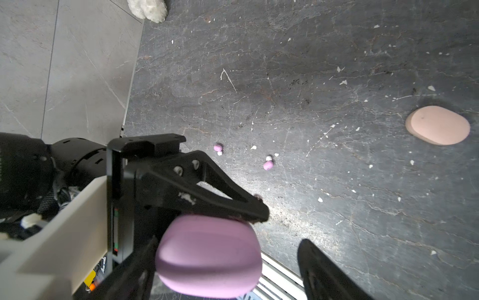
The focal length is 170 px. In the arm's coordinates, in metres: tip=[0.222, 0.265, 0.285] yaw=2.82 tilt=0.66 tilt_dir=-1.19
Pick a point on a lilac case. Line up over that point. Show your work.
Lilac case: at (207, 254)
Where the gripper would land: (231, 246)
Offset right in the picture: about -0.010 m
Offset up in the picture: about -0.002 m
Picture right, in the arm's axes = (cos(yaw), sin(yaw)) = (cos(2.82), sin(2.82)) = (-0.949, 0.316)
Picture up, in the arm's axes = (-sin(yaw), cos(yaw)) = (-0.316, -0.949)
Move = offset right * picture right + offset up * picture up = -0.010 * (-0.949, 0.316) + (-0.002) * (-0.316, -0.949) = (0.010, -0.001) m
New position = tip + move = (0.222, 0.265) + (0.010, -0.001) = (0.232, 0.264) m
Length of the move = sqrt(0.010^2 + (-0.001)^2) = 0.010 m
Lined up to begin with (within 0.02 m)? 0.010 < 0.02, so yes
